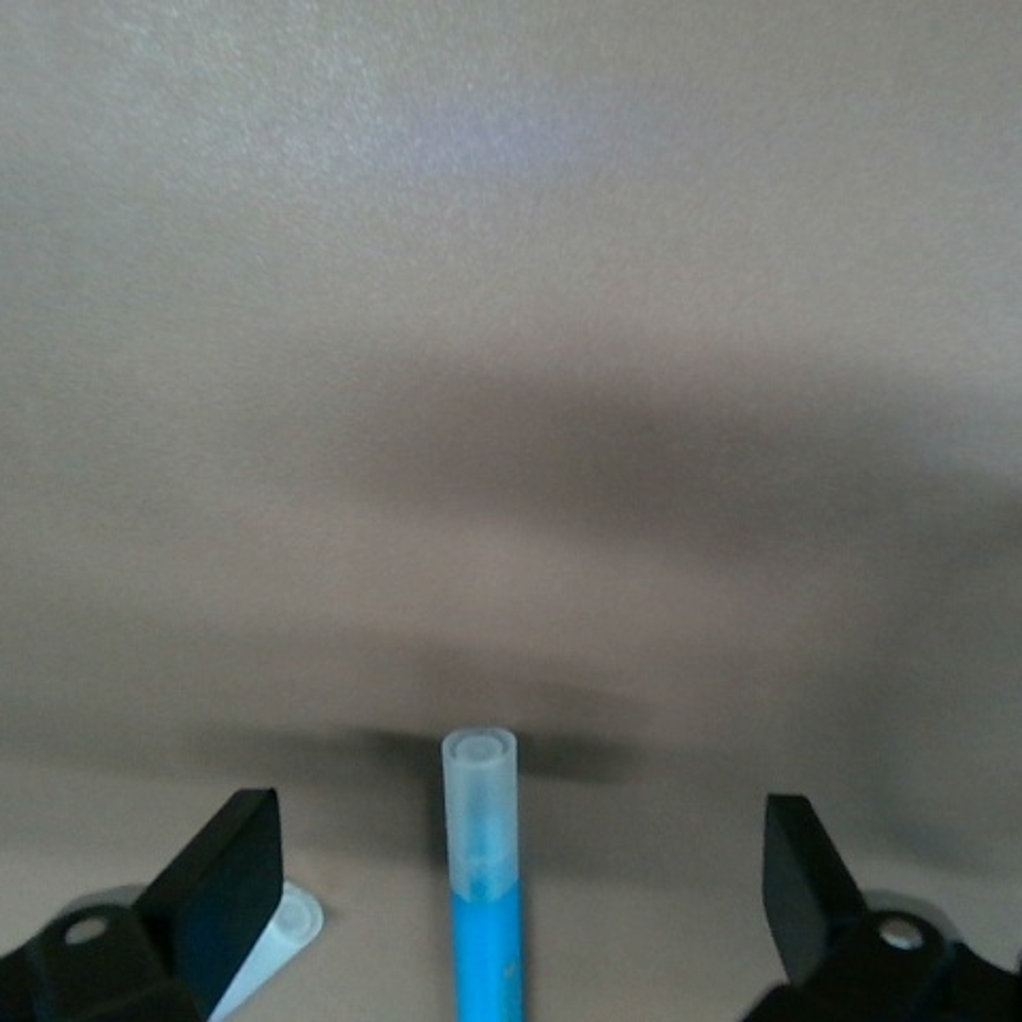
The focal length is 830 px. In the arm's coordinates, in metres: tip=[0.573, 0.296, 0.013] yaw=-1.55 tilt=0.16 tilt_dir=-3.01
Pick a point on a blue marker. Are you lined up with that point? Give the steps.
Blue marker: at (480, 754)
Where the gripper would land: (534, 762)
Gap right in the image ~ -0.012 m
Gap up in the image ~ 0.005 m
Image right, in the arm's axes = (cos(yaw), sin(yaw)) = (cos(-1.55), sin(-1.55)) = (0.021, -1.000)
Image up, in the arm's axes = (-sin(yaw), cos(yaw)) = (1.000, 0.021)
Move = gap right * image right + gap up * image up = -0.012 * (0.021, -1.000) + 0.005 * (1.000, 0.021) = (0.005, 0.012) m
Target = tip + move = (0.573, 0.296) + (0.005, 0.012) = (0.578, 0.308) m
Length of the move = sqrt(0.005**2 + 0.012**2) = 0.013 m
Lined up (within 0.02 m)? 0.013 < 0.02, so yes
